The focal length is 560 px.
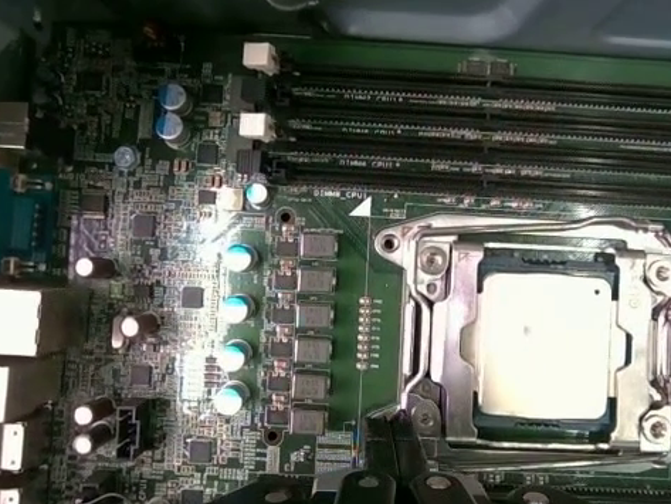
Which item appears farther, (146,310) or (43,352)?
(146,310)

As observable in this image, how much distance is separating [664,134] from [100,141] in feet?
0.572

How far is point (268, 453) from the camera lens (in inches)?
6.70

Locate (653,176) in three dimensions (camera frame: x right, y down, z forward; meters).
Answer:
(0.098, -0.023, 0.169)

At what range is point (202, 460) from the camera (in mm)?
170

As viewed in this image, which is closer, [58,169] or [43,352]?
[43,352]

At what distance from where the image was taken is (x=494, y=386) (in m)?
0.162

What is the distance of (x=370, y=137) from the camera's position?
0.564 ft

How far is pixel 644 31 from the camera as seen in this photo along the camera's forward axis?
0.158 meters

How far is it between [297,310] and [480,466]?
7.2cm

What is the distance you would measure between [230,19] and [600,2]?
105 millimetres

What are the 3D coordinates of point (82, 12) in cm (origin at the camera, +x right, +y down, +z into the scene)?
(-7.5, -7.1, 16.8)

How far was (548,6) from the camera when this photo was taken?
14.8cm

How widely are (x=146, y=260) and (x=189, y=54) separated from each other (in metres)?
0.065

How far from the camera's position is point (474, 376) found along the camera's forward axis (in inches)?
6.41

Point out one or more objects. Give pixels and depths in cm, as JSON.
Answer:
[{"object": "socket", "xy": [534, 226], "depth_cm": 16.9}, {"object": "cpu cover", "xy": [451, 331], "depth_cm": 16.4}]

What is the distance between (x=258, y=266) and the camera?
0.172 meters
